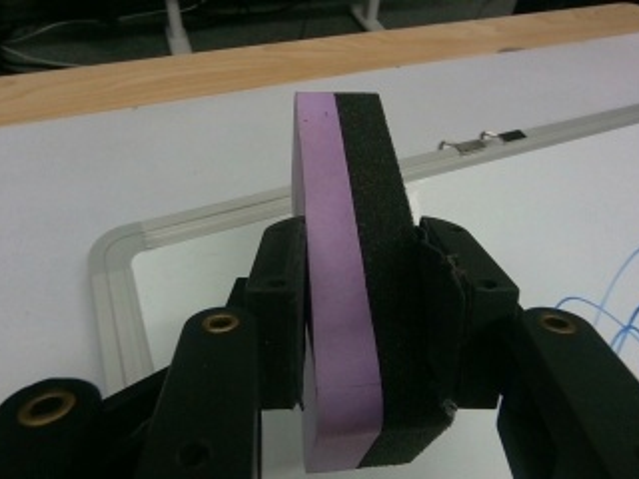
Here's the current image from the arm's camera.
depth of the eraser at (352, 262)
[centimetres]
8.9
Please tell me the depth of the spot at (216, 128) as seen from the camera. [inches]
10.9
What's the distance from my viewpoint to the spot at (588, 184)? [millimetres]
257
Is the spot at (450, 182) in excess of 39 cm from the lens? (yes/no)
No
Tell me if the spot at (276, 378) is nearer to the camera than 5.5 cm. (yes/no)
No
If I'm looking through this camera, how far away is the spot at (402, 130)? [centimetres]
28.8
